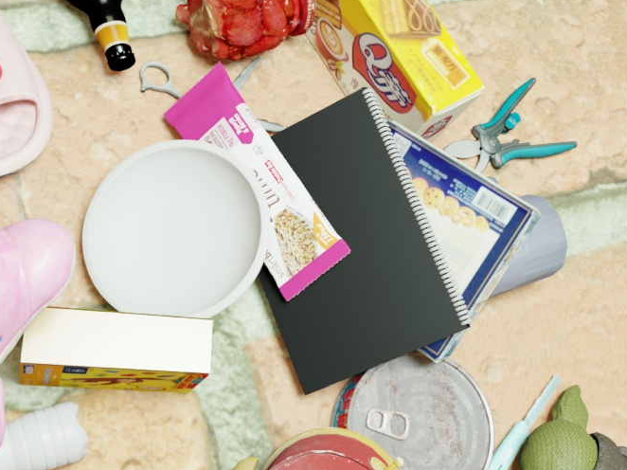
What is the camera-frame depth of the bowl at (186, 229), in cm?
69.0
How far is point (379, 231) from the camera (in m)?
0.692
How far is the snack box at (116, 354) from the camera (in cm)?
63.6
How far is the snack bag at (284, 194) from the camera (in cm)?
71.1
